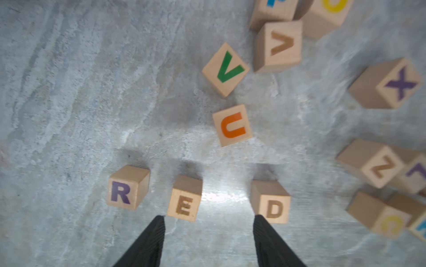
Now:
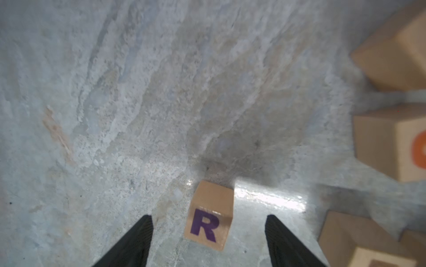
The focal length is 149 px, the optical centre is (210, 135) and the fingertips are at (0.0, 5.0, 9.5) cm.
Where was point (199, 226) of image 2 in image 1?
[116, 194]
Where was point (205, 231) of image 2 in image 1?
[121, 197]
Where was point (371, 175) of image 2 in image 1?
[230, 148]
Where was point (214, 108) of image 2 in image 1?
[128, 112]
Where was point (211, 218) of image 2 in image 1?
[124, 186]
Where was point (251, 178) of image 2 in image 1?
[160, 159]
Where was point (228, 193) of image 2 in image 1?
[143, 170]
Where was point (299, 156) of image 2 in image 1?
[188, 141]
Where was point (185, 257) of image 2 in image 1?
[121, 232]
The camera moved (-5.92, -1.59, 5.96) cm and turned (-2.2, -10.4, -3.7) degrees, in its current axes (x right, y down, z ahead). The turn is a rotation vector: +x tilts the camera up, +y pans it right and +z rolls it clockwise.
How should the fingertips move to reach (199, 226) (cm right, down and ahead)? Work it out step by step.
Match in image 1: (116, 194)
Lens distortion: small
Without the rotation = (116, 194) rotated by (2.2, 10.4, 3.7) degrees = (148, 178)
Shift in x = 148 - 199 = -51 px
Pixels from centre = 148 - 210 = -62 px
Depth = (focal length * move right - pixels from centre * move ahead) / shift = (149 * (-5.92) - (-62) * 5.96) / (-51) = (-882.08 - (-369.52)) / (-51) = -512.56 / (-51) = 10.1 cm
Right of the camera ≈ -0.7 cm
Down from the camera ≈ 5.8 cm
From the fingertips = (right, down, depth) - fingertips = (-0.7, 5.8, 10.1) - (0.0, 5.0, 9.5) = (-0.7, 0.8, 0.6) cm
Would the fingertips close on that exact spot? yes
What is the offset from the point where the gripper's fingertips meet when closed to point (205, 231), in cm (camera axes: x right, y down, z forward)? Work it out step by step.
Match in image 1: (121, 197)
Lens distortion: small
Without the rotation = (121, 197) rotated by (2.2, 10.4, 3.7) degrees = (152, 181)
Shift in x = 152 - 205 = -53 px
Pixels from centre = 152 - 210 = -58 px
Depth = (focal length * move right - pixels from centre * move ahead) / shift = (149 * (-5.92) - (-58) * 5.96) / (-53) = (-882.08 - (-345.68)) / (-53) = -536.4 / (-53) = 10.1 cm
Right of the camera ≈ -0.3 cm
Down from the camera ≈ 6.1 cm
From the fingertips = (right, down, depth) - fingertips = (-0.3, 6.1, 10.1) - (0.0, 5.0, 9.5) = (-0.3, 1.1, 0.6) cm
Would the fingertips close on that exact spot? maybe
